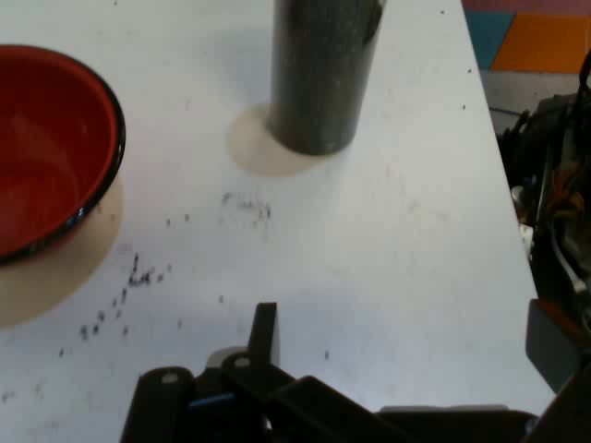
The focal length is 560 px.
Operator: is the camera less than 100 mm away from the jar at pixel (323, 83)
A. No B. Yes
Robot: A. No
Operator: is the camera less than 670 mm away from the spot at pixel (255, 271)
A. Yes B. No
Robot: A. Yes
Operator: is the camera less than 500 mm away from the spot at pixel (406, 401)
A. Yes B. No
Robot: A. Yes
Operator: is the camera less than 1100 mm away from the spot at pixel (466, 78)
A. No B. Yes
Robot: B. Yes
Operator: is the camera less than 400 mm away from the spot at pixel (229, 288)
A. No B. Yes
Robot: B. Yes
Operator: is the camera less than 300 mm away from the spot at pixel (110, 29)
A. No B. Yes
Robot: A. No
